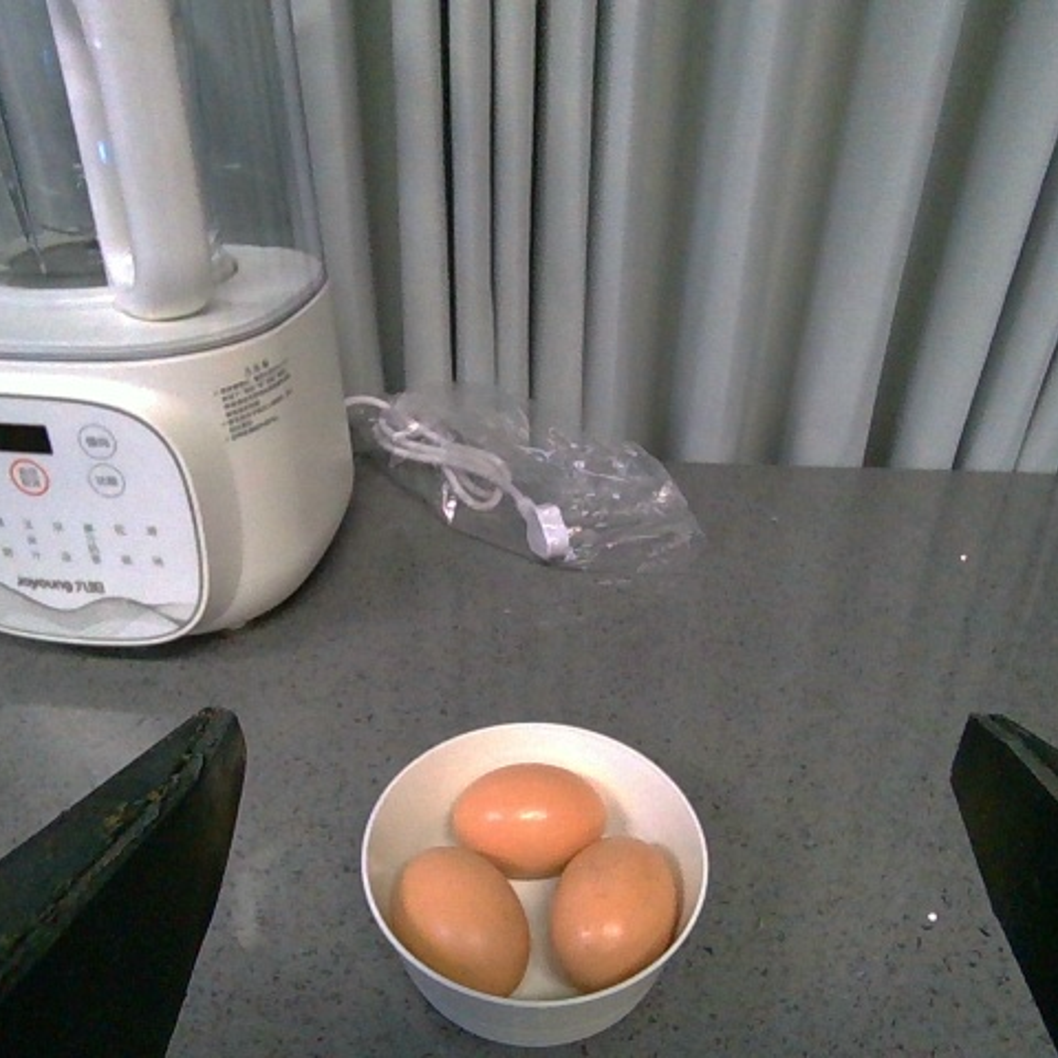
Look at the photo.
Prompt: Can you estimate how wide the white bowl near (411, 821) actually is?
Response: About 5 inches across.

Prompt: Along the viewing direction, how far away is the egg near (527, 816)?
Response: The egg near (527, 816) sits about 13 inches away.

